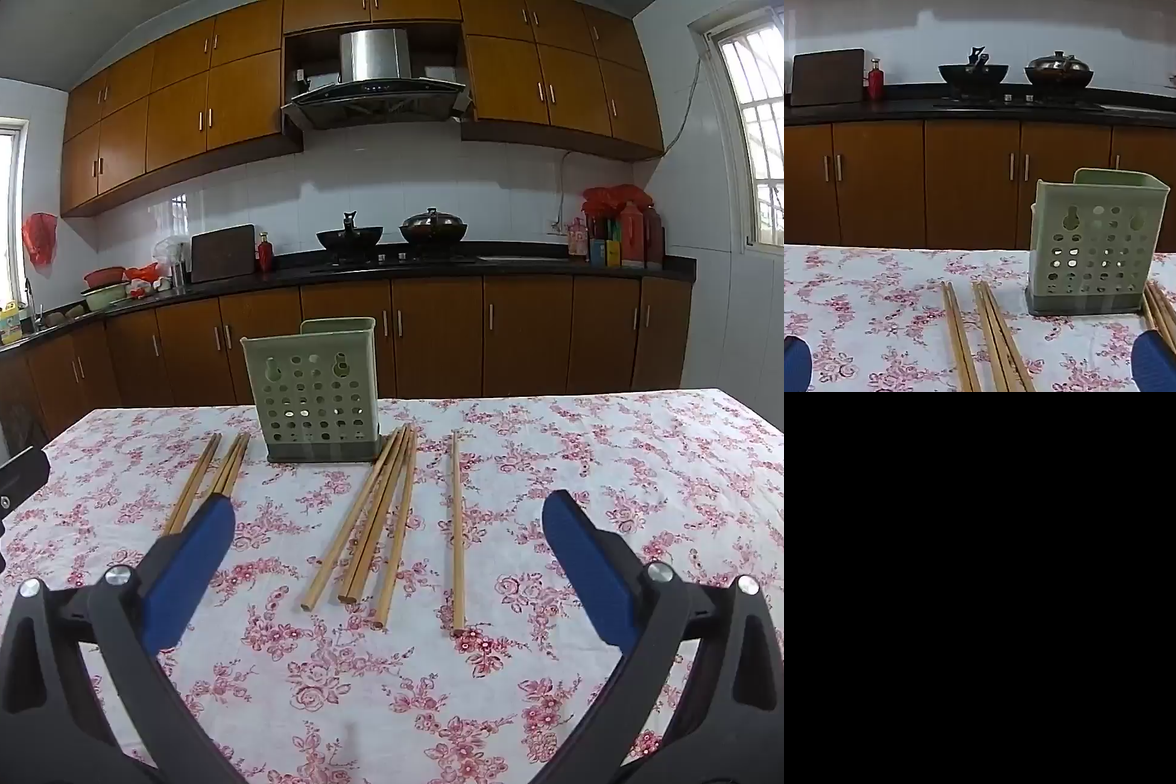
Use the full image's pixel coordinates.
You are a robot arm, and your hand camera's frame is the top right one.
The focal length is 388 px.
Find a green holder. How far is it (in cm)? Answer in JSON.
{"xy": [1092, 246], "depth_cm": 36.3}
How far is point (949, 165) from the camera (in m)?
1.506
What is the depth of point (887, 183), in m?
1.531
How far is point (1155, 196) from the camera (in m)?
0.341
